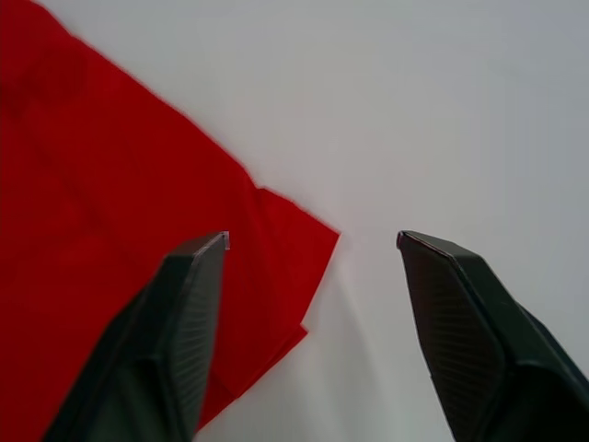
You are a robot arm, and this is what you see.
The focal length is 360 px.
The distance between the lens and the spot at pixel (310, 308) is one hundred fifty-five millimetres.
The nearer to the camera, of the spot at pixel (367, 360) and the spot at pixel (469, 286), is the spot at pixel (469, 286).
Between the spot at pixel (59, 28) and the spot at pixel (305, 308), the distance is two hundred fifty-four millimetres.
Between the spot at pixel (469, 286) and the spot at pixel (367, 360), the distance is eighty-nine millimetres.
